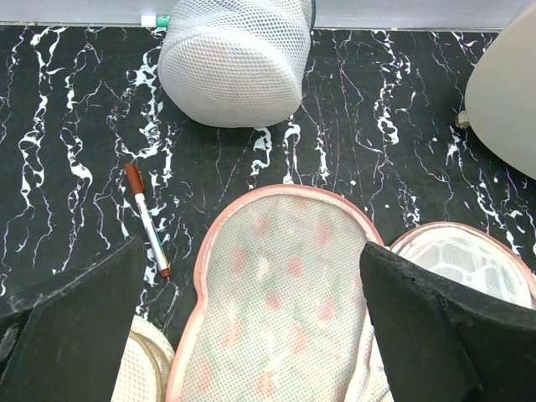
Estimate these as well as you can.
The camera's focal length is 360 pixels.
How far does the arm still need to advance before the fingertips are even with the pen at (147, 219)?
It's 15.8 centimeters.
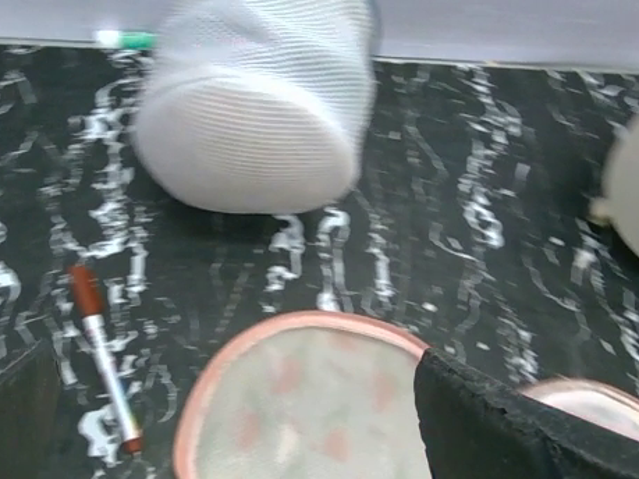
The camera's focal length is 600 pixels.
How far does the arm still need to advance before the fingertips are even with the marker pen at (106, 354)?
It's 14.8 centimeters.
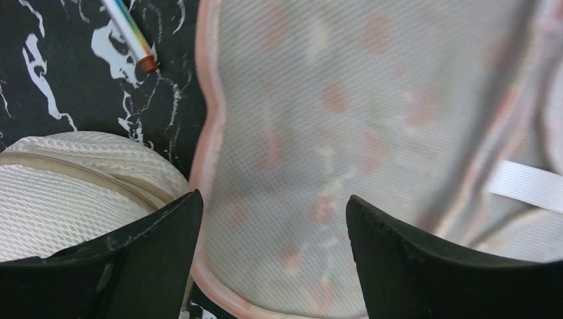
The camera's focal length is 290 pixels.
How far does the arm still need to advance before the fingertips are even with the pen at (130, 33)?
It's 8.1 centimeters.
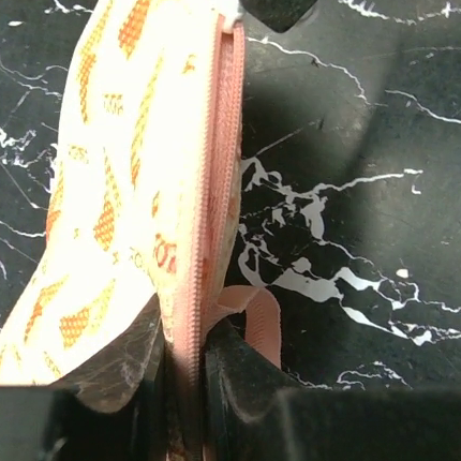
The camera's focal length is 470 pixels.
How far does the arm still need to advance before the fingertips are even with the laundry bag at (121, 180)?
It's 3.1 centimeters.
